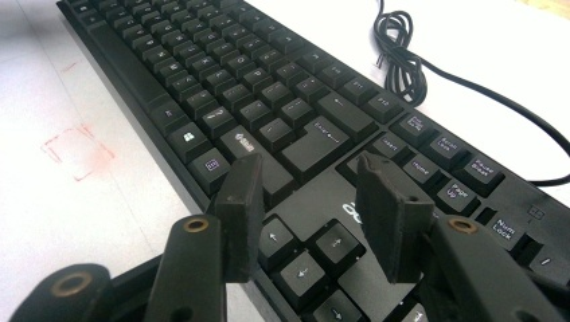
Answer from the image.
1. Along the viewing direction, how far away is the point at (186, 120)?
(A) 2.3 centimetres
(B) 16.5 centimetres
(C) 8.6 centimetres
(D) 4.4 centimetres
(B) 16.5 centimetres
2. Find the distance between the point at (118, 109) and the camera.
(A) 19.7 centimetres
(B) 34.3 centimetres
(A) 19.7 centimetres
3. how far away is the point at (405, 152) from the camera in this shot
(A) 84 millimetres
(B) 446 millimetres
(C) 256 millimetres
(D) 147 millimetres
(D) 147 millimetres
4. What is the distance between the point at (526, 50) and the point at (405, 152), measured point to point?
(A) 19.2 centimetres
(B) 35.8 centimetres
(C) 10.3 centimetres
(A) 19.2 centimetres
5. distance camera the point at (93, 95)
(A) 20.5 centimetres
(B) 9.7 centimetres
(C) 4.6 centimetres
(A) 20.5 centimetres
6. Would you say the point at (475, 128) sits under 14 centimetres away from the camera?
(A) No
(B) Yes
(A) No
